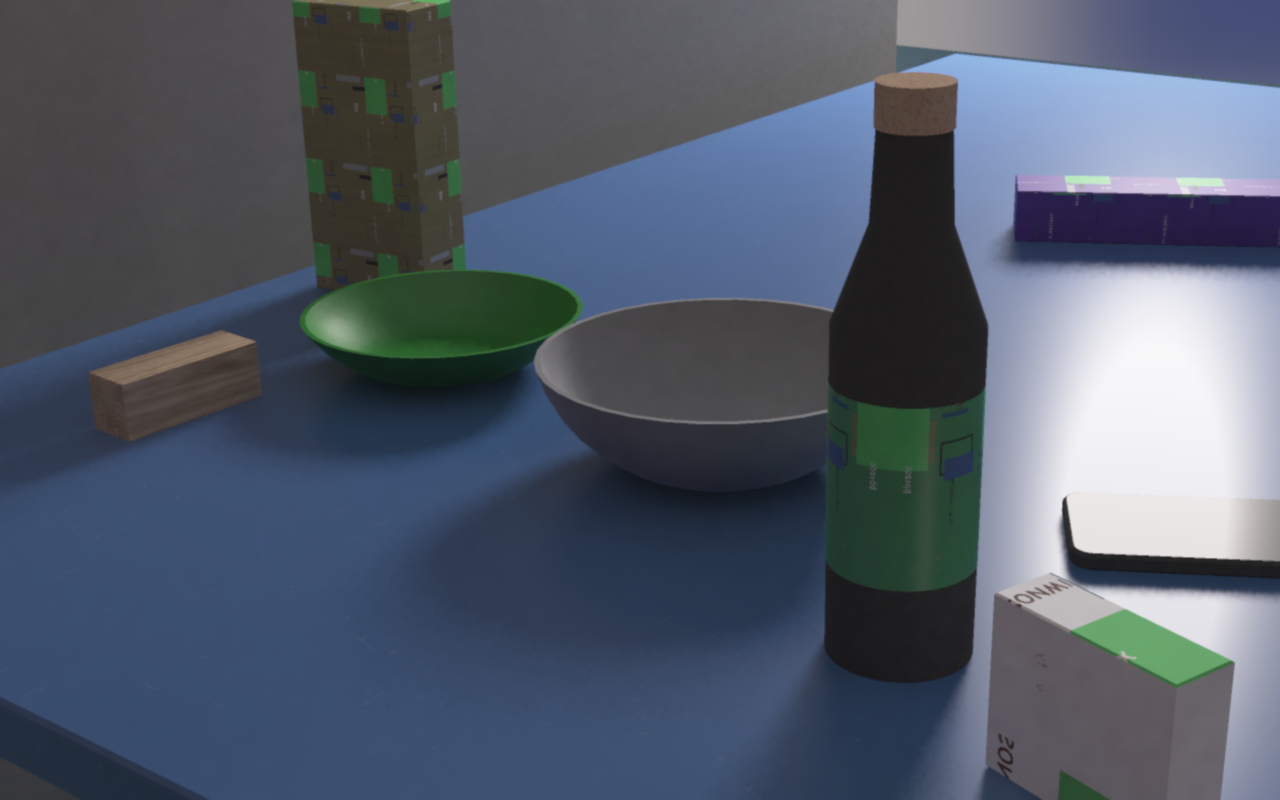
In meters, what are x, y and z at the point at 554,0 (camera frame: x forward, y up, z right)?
(1.539, 0.332, -0.071)

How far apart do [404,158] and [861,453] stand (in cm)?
53.6

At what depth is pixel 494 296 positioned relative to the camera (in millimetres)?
1132

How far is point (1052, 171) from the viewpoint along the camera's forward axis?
1474 millimetres

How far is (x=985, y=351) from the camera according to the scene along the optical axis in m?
0.69

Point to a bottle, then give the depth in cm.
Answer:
[906,408], 68.3 cm

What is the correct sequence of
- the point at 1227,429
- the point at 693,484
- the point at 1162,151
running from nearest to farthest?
1. the point at 693,484
2. the point at 1227,429
3. the point at 1162,151

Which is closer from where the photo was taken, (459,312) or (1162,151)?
(459,312)

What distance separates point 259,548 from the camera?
852 mm

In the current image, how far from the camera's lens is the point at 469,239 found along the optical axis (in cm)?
132.7

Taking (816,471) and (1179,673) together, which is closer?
(1179,673)

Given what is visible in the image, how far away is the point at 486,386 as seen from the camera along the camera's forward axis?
41.12 inches

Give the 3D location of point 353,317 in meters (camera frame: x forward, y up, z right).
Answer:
(1.105, 0.049, -0.171)

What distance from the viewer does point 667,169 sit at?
1.51m

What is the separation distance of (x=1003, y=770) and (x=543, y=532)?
276 millimetres

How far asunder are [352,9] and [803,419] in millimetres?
461

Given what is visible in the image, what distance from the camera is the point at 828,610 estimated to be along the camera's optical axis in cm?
73.9

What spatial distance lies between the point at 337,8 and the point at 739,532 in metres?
0.48
